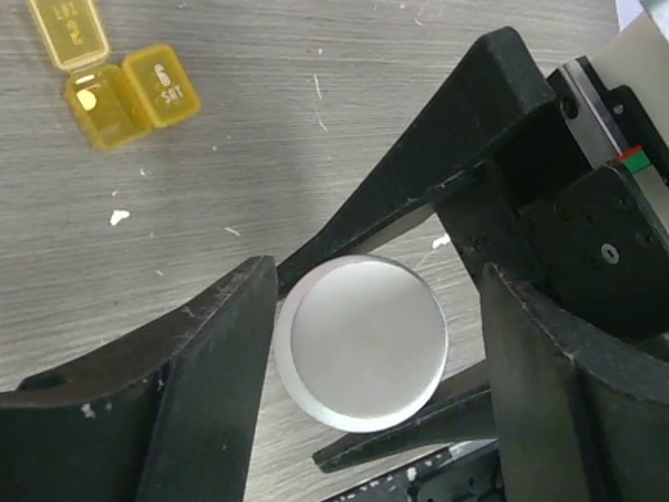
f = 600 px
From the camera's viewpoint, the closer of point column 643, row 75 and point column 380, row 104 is point column 643, row 75.
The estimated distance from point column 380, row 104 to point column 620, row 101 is 29.7 cm.
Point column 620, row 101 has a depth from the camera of 13.7 cm.
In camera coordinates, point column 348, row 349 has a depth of 14.9 cm.
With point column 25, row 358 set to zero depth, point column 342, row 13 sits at 10.1 cm.
